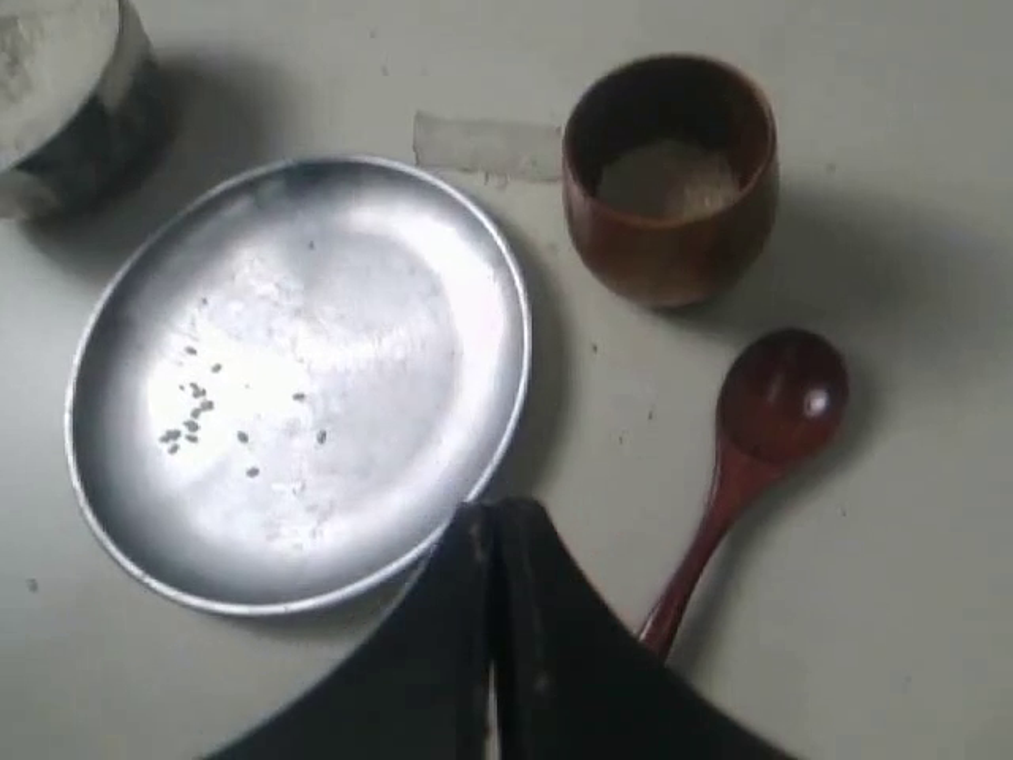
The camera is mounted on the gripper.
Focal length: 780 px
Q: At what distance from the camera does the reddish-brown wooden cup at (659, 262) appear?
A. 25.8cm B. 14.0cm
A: A.
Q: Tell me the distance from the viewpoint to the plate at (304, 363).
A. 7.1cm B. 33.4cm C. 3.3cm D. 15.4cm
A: B.
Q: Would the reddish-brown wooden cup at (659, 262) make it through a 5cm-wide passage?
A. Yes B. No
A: B.
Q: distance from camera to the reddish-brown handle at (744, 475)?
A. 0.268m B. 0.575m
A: A.
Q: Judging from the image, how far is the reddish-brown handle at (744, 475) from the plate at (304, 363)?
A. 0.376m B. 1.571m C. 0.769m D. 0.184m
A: D.
